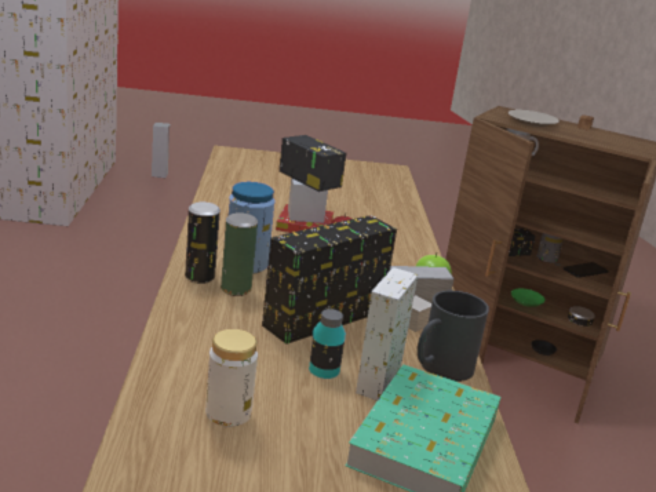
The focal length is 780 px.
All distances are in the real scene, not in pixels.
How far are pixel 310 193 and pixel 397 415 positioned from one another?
665mm

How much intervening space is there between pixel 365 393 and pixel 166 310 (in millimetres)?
361

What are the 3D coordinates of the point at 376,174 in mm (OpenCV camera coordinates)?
(125, -184, 2012)

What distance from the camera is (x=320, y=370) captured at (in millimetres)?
1125

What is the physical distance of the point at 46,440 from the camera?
209.7 cm

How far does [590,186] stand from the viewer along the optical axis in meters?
2.602

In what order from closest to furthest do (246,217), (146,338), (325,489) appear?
(325,489) → (146,338) → (246,217)

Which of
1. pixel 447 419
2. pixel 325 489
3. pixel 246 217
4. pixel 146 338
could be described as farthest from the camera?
pixel 246 217

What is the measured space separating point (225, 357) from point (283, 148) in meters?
0.723

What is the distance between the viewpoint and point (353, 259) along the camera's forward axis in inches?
48.39

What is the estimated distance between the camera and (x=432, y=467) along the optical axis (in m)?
0.925

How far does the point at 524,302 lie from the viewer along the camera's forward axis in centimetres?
277.5

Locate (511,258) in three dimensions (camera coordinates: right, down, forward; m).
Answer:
(0.648, 0.043, 2.783)

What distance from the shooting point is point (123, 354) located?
98.95 inches

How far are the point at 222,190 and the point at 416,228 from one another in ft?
1.461

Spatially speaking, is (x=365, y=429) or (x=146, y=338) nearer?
(x=365, y=429)

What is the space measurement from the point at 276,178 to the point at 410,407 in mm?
966

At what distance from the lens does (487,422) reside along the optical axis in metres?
1.022

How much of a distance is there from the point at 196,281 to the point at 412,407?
18.94 inches

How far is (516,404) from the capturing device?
8.328 ft

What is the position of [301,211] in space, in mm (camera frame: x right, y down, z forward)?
(-55, -70, 1593)

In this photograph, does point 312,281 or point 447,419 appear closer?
point 447,419
